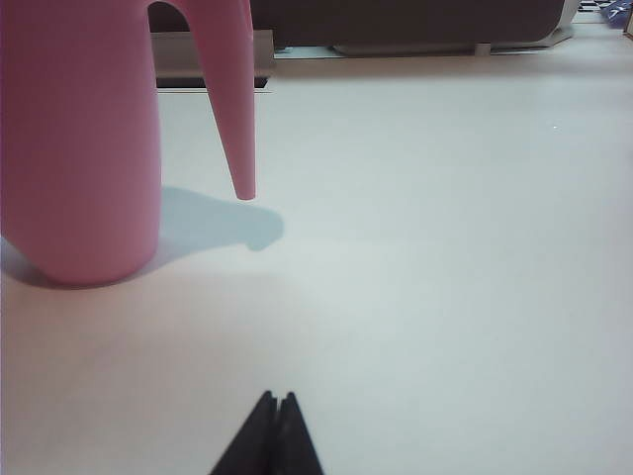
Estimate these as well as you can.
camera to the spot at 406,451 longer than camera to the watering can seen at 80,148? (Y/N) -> N.
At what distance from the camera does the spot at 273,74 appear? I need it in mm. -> 699 mm.
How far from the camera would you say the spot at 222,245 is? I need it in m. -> 0.348 m.
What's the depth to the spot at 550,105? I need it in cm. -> 54.8 cm.
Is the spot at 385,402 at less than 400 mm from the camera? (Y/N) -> Y.
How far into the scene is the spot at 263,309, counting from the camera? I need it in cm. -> 29.1 cm.
